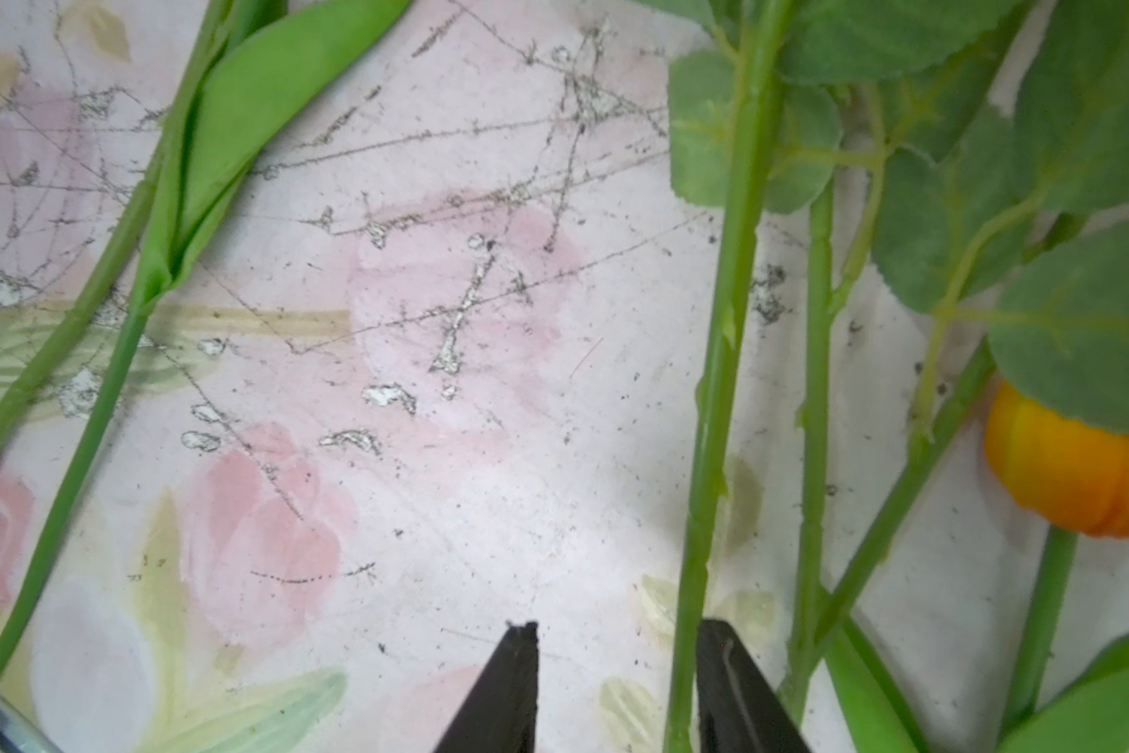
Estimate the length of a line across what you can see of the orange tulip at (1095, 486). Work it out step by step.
Actual span: about 1.8 cm
Edge pixels: (1083, 533), (1110, 432)
Span in pixels = sqrt((1110 - 1083)^2 + (533 - 432)^2) = 105 px
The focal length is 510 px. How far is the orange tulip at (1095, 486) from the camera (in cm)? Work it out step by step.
Depth = focal length * actual span / span in pixels = 510 * 1.8 / 105 = 8.7 cm
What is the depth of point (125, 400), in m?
0.173
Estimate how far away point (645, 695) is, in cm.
14.2
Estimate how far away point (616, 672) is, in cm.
14.3
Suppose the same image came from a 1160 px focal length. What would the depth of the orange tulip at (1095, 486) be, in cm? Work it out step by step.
Depth = focal length * actual span / span in pixels = 1160 * 1.8 / 105 = 19.9 cm
